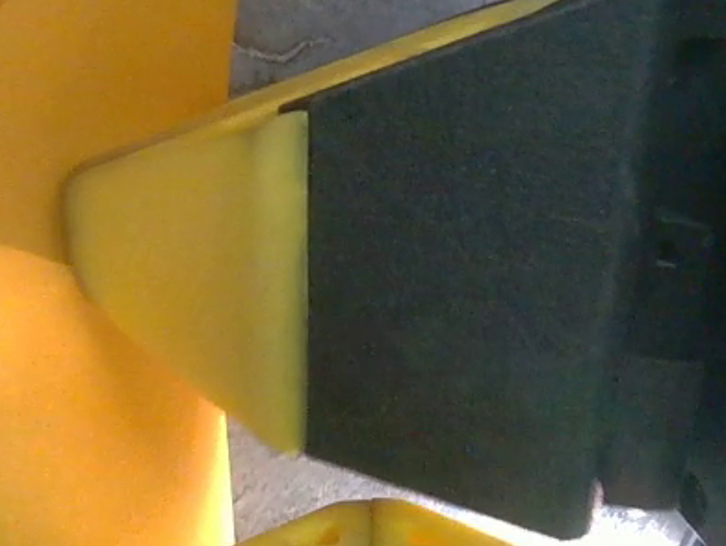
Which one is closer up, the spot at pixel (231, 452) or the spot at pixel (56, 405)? spot at pixel (56, 405)
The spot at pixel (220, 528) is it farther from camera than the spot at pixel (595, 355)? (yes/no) yes
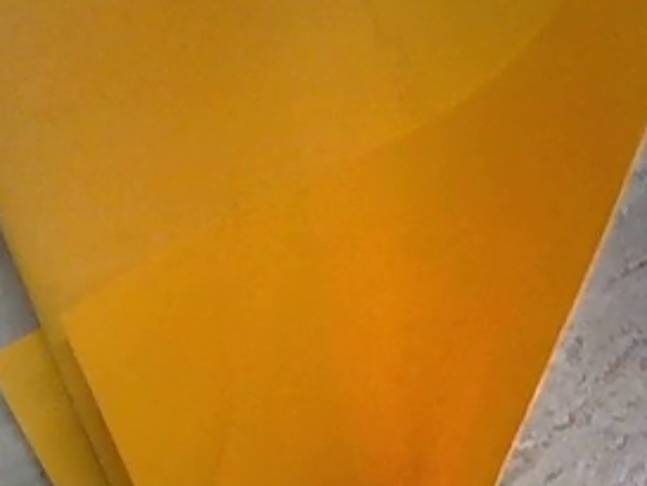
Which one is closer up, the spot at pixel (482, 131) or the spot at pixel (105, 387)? spot at pixel (105, 387)
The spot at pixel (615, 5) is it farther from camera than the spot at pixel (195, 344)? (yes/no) yes
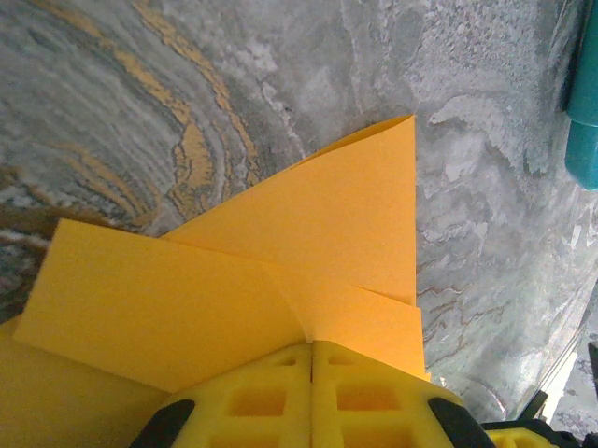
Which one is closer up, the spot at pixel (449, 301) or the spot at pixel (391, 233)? spot at pixel (391, 233)
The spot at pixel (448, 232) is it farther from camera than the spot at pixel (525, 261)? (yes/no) no
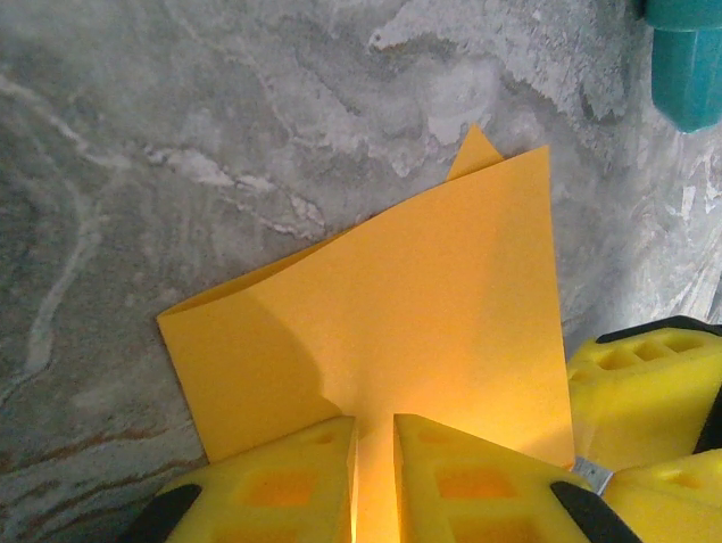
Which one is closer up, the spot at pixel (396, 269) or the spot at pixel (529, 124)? spot at pixel (396, 269)
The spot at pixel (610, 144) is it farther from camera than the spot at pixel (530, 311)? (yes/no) yes
